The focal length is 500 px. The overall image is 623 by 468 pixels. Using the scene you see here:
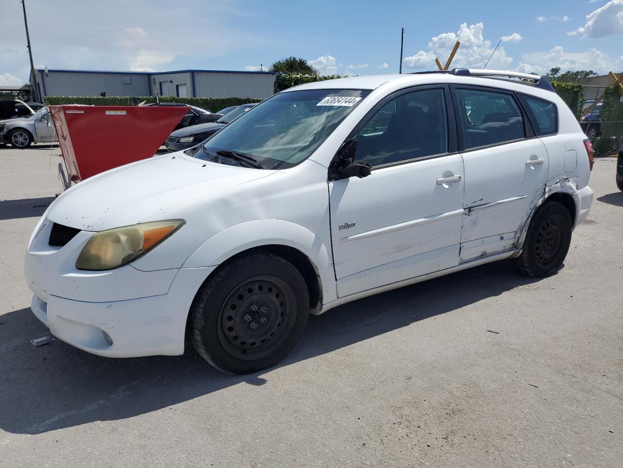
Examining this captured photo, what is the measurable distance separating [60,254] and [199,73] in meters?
40.0

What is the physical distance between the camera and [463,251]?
3961 millimetres

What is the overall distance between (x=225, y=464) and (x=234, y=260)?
1092 mm

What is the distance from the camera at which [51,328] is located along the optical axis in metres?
2.87

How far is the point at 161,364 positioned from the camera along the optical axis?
3.26m

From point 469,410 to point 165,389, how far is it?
178cm

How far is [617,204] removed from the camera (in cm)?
821

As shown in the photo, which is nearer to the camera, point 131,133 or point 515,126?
point 515,126

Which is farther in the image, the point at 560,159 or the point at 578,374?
the point at 560,159

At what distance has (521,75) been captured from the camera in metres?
4.66

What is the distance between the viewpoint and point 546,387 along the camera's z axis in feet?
9.81

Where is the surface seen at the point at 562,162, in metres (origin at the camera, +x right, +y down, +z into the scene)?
(2.27, -0.65, 4.48)

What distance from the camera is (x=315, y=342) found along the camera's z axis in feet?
11.7

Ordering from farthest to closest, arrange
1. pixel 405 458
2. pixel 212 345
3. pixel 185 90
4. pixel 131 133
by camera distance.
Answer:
pixel 185 90 → pixel 131 133 → pixel 212 345 → pixel 405 458

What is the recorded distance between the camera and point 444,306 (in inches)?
164

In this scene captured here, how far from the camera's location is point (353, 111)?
11.2ft

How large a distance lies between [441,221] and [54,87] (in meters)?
44.5

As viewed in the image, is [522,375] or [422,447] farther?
[522,375]

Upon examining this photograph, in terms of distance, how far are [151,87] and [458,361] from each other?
153 feet

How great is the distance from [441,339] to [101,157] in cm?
533

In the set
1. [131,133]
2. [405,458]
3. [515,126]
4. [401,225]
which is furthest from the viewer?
[131,133]

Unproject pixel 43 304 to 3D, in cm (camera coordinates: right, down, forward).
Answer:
(-163, 43, 302)

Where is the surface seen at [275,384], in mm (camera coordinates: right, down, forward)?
(-222, 919, 3039)
